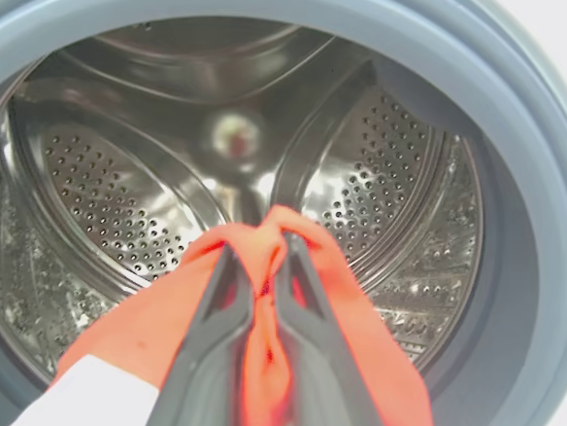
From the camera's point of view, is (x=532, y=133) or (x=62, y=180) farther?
(x=62, y=180)

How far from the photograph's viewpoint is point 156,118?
0.574 metres

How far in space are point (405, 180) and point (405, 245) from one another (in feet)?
0.280

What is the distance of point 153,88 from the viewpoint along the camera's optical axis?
22.01 inches

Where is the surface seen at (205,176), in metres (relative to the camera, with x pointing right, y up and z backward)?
(-0.099, 0.045, -0.603)

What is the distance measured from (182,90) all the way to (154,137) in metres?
0.068

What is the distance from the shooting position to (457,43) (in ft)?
0.553

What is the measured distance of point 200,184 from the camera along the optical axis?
60.7 cm

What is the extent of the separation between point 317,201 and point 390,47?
1.508 feet

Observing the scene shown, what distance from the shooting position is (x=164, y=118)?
0.575 m

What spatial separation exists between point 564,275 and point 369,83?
404 millimetres

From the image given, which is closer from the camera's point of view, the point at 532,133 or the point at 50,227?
the point at 532,133

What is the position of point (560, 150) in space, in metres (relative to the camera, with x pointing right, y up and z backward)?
(0.107, 0.024, -0.186)

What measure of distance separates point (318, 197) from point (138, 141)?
238 millimetres

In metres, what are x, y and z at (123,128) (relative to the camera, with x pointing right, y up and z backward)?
(-0.194, 0.102, -0.577)

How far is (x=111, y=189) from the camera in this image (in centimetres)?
60.9

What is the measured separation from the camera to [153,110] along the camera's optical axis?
0.570 metres

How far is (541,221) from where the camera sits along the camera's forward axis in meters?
0.199

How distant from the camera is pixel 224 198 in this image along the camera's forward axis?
615mm

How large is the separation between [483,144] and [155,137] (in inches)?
17.48

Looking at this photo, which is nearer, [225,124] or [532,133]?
[532,133]
